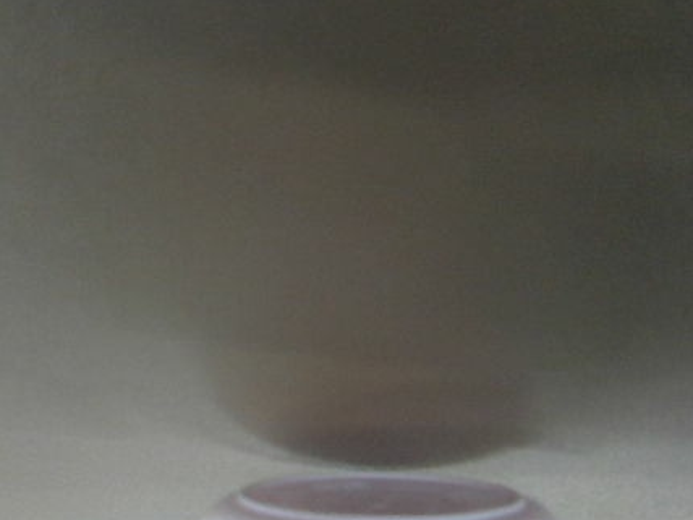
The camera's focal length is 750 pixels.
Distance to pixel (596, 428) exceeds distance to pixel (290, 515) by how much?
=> 21 millimeters
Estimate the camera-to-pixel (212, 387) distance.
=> 99 millimeters
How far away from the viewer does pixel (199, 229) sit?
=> 62 millimeters
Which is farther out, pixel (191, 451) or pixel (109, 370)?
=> Pixel (191, 451)
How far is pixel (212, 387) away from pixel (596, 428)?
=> 58 millimeters
